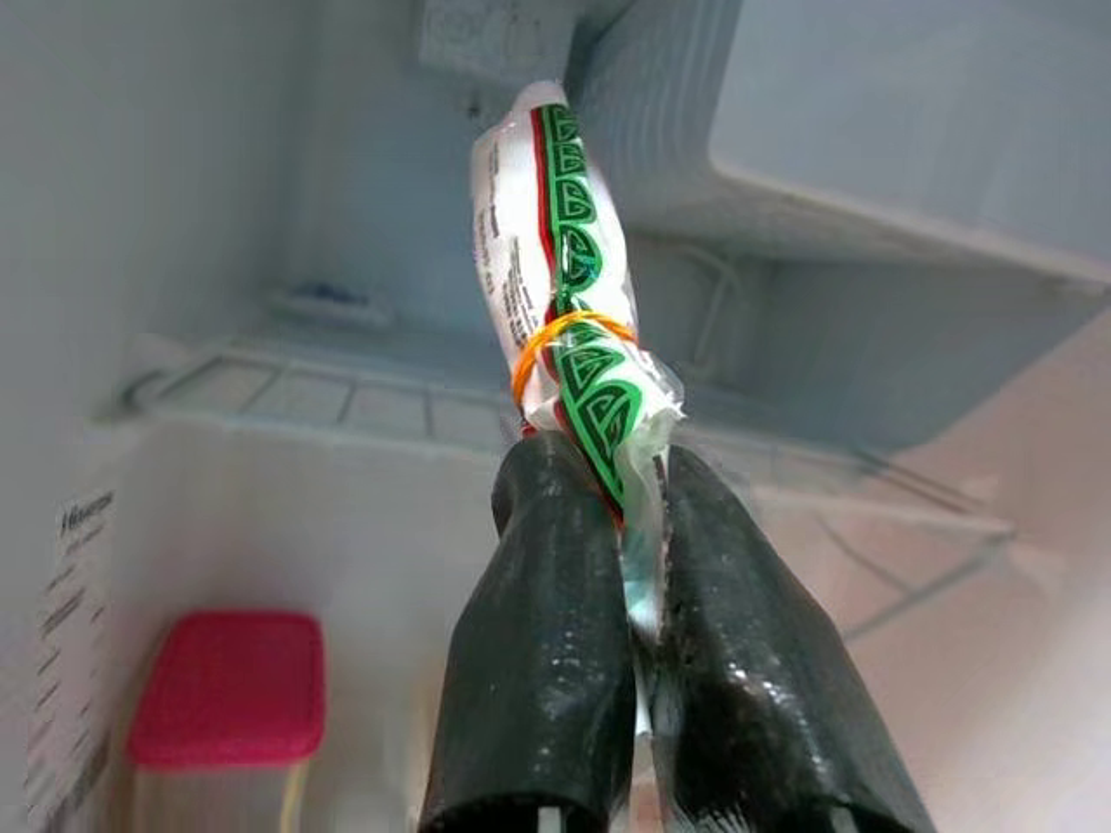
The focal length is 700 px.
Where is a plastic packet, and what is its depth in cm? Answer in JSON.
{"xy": [549, 242], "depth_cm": 11.9}
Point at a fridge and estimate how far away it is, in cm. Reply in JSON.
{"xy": [261, 415], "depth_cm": 23.3}
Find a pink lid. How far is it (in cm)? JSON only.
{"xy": [233, 698], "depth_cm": 25.3}
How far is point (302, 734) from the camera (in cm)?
25.4
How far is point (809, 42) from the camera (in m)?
0.214
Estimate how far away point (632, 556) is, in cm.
7.3
